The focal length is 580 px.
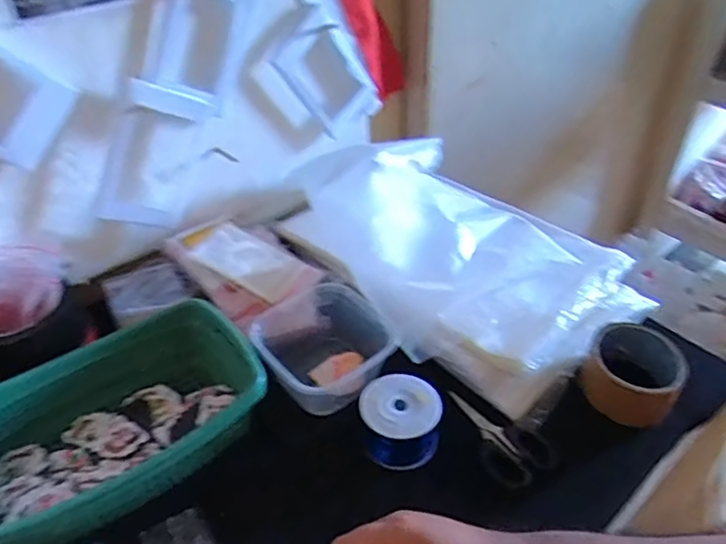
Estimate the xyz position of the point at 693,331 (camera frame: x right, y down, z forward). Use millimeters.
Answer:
(655, 119, 1156)

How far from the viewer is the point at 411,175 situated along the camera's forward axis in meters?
0.676

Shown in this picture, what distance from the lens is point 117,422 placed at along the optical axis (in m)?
0.532

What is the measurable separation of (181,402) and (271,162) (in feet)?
1.056

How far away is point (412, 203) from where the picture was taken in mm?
640

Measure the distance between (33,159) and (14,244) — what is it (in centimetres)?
8.5

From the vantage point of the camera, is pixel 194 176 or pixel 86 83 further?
pixel 194 176

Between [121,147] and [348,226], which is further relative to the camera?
[348,226]

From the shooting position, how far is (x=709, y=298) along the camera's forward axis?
3.810 ft

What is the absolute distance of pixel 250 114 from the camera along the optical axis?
68.0 cm

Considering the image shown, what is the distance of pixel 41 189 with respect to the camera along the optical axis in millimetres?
560

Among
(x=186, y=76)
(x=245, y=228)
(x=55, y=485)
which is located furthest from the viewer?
(x=245, y=228)

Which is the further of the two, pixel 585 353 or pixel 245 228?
pixel 245 228

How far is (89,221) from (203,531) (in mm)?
331

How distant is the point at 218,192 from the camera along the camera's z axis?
2.290 feet

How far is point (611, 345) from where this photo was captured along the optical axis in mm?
613

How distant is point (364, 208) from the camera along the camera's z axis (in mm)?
643

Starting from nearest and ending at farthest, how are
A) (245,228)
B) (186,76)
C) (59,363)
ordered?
1. (59,363)
2. (186,76)
3. (245,228)

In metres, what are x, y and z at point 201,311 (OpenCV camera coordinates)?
(-0.152, 0.038, 0.552)

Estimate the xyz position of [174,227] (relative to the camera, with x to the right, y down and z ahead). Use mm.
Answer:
(-211, -50, 654)

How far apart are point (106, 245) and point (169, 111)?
0.164 metres

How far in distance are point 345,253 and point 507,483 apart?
28.6cm

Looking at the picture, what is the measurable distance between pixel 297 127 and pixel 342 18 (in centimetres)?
13.8
